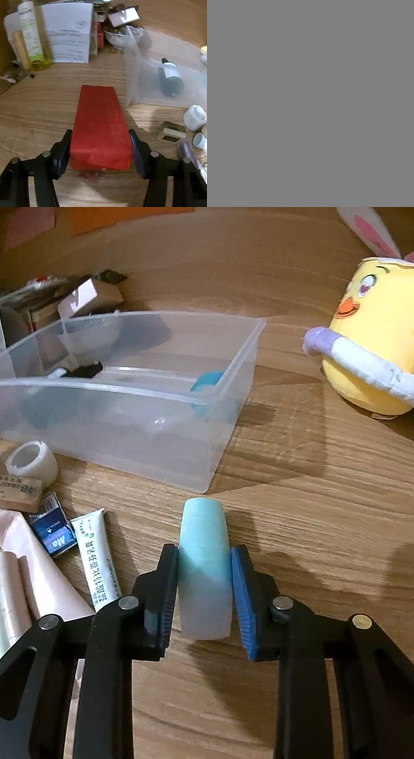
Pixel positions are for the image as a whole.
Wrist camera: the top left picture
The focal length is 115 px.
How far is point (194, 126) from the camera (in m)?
0.128
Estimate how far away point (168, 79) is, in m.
0.119
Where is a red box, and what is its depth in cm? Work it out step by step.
Location: (100, 130)
Edges: (72, 128), (127, 128)
Apparent size = 127 - 72 = 55 px
Actual size ~ 5.3 cm
Depth = focal length * actual size / apparent size = 115 * 5.3 / 55 = 11.1 cm
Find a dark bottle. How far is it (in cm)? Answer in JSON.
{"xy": [170, 78], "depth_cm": 11.8}
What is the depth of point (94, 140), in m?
0.093
